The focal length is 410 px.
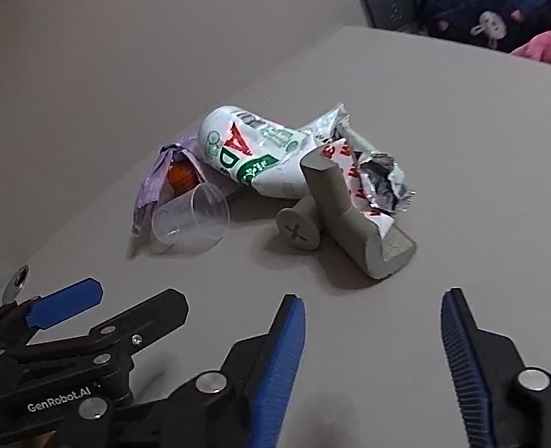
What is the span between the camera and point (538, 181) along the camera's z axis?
0.21 metres

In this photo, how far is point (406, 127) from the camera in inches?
12.18

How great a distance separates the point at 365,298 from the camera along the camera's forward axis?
222 millimetres

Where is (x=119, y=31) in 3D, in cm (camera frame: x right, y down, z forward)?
(-20.2, -22.3, 43.4)

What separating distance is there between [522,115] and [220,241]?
25.3 cm

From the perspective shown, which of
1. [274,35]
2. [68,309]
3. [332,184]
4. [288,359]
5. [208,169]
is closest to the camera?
[288,359]

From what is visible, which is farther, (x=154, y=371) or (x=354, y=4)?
(x=354, y=4)

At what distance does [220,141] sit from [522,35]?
0.40 m

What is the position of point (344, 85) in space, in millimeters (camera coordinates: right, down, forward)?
(69, -146, 409)

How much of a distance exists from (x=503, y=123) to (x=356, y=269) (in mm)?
157

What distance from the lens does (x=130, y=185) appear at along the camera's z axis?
1.597 ft

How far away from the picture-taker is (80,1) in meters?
0.39

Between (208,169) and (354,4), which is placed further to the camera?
(354,4)

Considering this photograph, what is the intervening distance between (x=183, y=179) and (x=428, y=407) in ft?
0.89

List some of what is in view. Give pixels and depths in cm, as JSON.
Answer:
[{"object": "crumpled silver wrapper", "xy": [377, 180], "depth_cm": 23.9}]

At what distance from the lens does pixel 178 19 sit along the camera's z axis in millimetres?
456

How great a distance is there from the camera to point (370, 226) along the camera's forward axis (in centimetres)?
21.0

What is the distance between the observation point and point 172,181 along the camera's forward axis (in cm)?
35.5
